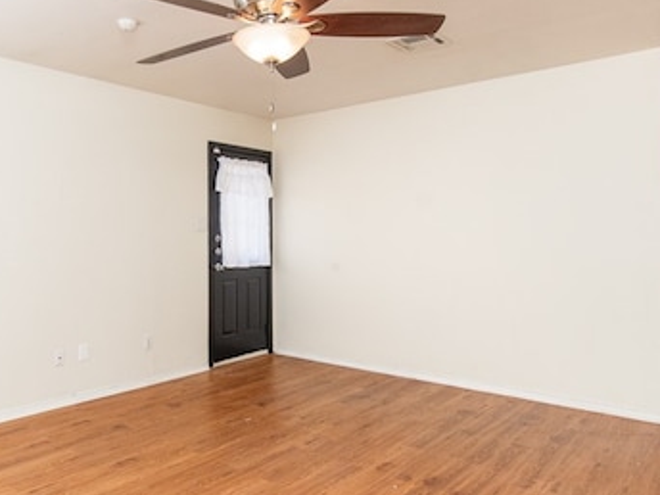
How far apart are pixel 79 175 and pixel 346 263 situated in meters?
2.70

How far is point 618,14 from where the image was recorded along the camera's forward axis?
3.46 metres

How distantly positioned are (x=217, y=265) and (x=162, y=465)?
2.56m

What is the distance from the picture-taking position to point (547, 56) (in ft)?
13.8

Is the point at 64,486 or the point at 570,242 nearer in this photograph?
the point at 64,486

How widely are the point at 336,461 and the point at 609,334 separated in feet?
7.68

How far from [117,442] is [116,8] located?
8.47 ft

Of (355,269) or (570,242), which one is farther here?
(355,269)

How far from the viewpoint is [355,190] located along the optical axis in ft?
18.1

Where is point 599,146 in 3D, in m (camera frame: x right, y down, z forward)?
(1.88, -0.73, 4.40)

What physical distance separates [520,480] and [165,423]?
7.18 feet

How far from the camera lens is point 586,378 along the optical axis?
14.8ft

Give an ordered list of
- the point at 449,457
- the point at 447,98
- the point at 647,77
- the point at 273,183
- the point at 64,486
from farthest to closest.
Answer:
the point at 273,183
the point at 447,98
the point at 647,77
the point at 449,457
the point at 64,486

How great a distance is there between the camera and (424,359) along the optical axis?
17.0 feet

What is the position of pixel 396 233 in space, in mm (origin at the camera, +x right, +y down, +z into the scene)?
(561, -133, 5310)

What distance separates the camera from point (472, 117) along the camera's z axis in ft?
16.0

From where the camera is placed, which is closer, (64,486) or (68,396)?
(64,486)

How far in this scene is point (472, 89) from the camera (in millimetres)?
4877

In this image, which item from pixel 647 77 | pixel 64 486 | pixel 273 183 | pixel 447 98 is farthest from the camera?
pixel 273 183

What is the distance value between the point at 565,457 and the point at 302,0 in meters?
2.94

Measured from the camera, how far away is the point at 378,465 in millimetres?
3238

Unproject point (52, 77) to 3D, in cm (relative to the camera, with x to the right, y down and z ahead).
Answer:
(-209, -128, 385)

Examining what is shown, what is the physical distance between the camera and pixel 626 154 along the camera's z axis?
4308 mm
